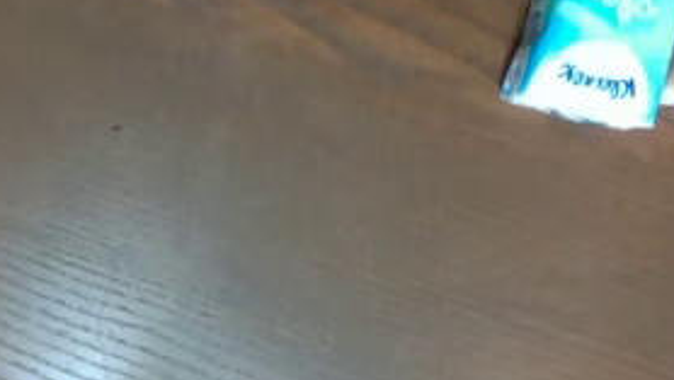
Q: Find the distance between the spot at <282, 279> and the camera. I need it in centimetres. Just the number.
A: 33.0
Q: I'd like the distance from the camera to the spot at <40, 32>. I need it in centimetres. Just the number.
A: 30.9
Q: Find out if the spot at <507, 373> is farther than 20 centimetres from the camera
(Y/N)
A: Y.
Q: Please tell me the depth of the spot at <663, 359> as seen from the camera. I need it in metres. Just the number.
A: 0.350
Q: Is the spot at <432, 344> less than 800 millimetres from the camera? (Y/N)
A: Y.
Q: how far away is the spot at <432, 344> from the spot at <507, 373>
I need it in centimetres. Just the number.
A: 3.4
